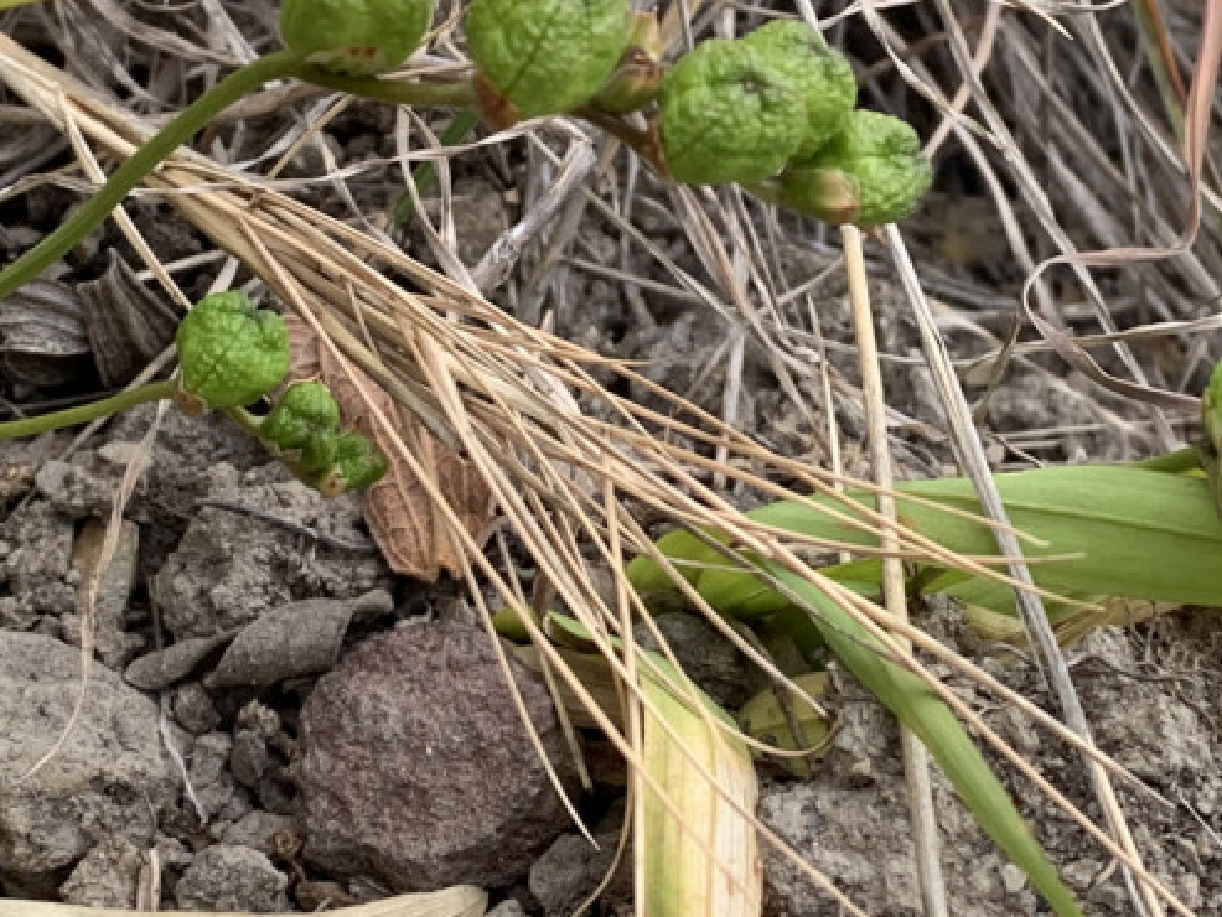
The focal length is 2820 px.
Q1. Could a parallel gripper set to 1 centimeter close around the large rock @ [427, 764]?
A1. No

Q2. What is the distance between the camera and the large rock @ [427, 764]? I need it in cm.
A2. About 23.5 centimeters

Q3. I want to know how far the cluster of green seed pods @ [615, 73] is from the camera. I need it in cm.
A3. About 19.2 centimeters

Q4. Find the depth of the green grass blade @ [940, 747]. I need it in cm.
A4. About 22.0 centimeters

